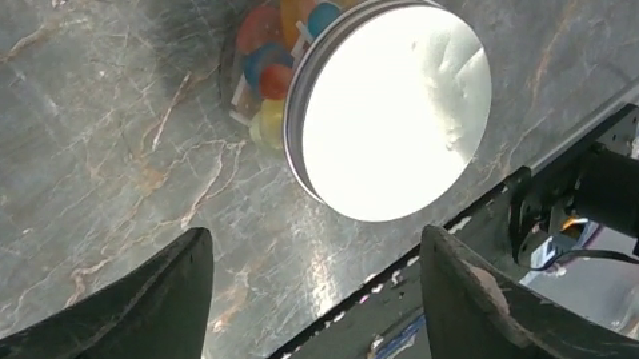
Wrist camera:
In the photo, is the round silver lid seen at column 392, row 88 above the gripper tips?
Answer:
yes
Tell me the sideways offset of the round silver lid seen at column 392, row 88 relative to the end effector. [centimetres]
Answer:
2.8 right
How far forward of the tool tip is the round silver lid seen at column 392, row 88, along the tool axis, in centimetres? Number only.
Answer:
7.0
